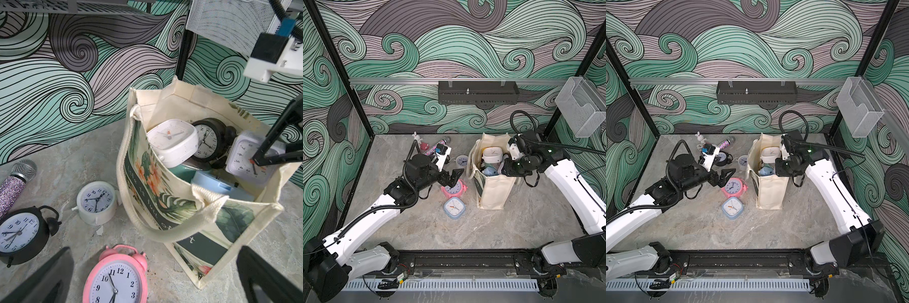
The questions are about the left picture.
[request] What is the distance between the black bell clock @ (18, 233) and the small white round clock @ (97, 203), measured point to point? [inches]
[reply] roughly 5.8 in
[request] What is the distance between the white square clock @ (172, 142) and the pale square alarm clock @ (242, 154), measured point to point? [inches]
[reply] roughly 4.8 in
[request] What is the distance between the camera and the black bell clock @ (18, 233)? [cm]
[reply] roughly 31.9 cm
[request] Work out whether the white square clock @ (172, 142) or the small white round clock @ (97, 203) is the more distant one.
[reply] the small white round clock
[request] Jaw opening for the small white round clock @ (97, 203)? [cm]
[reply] roughly 9.2 cm
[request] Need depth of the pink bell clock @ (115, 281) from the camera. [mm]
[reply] roughly 304 mm
